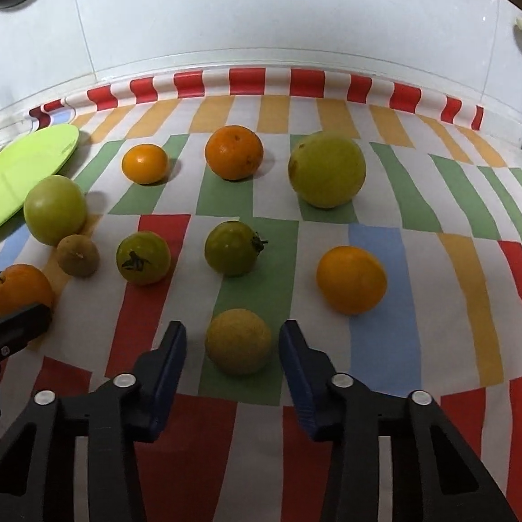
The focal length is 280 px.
Of the two upright gridlines in a rule-of-thirds overlay, which one, left or right, is closer to the small tan round fruit at (76, 253)?
(1) right (2) left
(2) left
If you sort the orange at (234, 151) and the small tan round fruit at (76, 253) by x ascending, which is at index 0, the orange at (234, 151) or the small tan round fruit at (76, 253)?
(1) the orange (2) the small tan round fruit
(2) the small tan round fruit
In a NumPy image array indexed as img[row, col] with row 0 at the top, is the row index of the small tan round fruit at (76, 253) smaller than that of the orange at (234, 151)?
(1) yes (2) no
(2) no
Suppose the picture is shown in a mirror. Does the striped cloth at (458, 185) then appear on the left?
(1) yes (2) no
(1) yes
